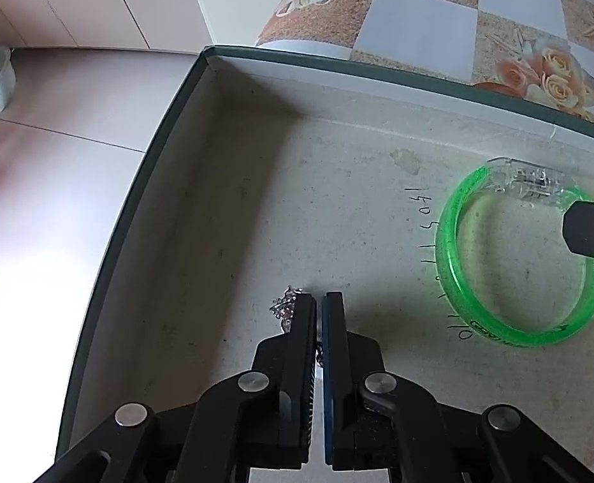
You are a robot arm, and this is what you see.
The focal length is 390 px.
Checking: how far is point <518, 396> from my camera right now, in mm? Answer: ~123 millimetres
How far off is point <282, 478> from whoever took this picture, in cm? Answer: ~12.3 centimetres
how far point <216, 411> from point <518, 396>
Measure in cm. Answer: ~11.5 centimetres
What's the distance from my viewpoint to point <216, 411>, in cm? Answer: ~7.0 centimetres
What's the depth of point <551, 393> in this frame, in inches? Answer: ~4.8 inches
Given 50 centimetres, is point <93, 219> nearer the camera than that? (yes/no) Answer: no
